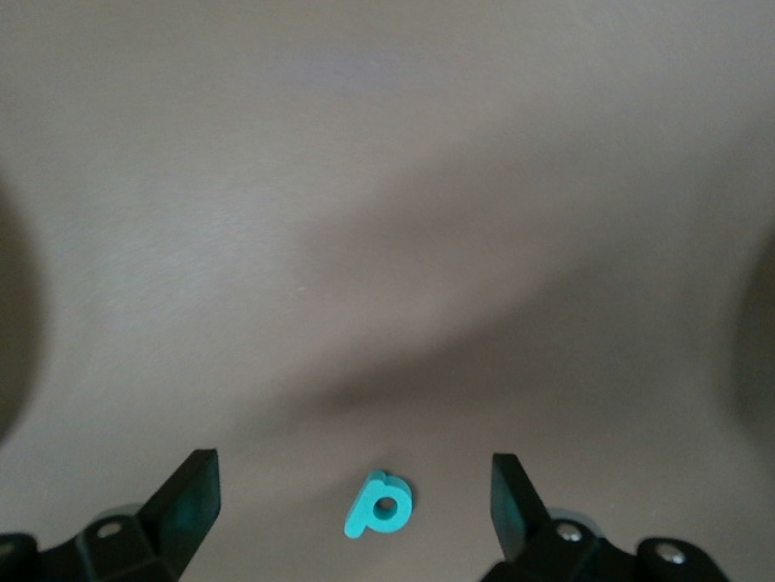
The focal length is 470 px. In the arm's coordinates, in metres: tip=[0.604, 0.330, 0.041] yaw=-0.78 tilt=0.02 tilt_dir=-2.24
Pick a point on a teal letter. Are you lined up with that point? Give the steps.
Teal letter: pixel (385, 520)
Where the gripper would land: (365, 411)
Offset right in the image: about 0.008 m
Offset up in the image: about -0.050 m
Image right, in the arm's axes = (cos(yaw), sin(yaw)) = (cos(-0.78), sin(-0.78)) = (0.711, -0.703)
Image up, in the arm's axes = (-sin(yaw), cos(yaw)) = (0.703, 0.711)
Move = offset right * image right + offset up * image up = 0.008 * (0.711, -0.703) + (-0.050) * (0.703, 0.711) = (-0.029, -0.041) m
New position = tip + move = (0.604, 0.330) + (-0.029, -0.041) = (0.575, 0.289) m
Distance to move = sqrt((-0.029)^2 + (-0.041)^2) = 0.050 m
Lined up (within 0.02 m)? 0.050 >= 0.02, so no
